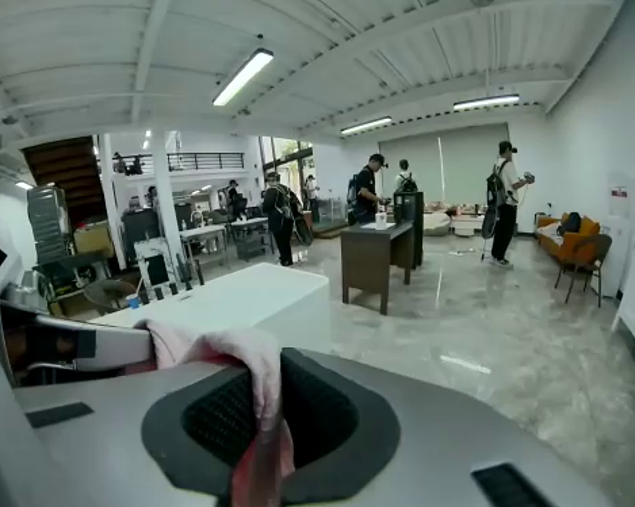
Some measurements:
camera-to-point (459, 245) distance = 3.7 meters
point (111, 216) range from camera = 2.4 meters
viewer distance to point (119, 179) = 3.0 meters
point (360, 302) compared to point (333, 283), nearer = point (360, 302)
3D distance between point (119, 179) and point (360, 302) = 5.1 meters
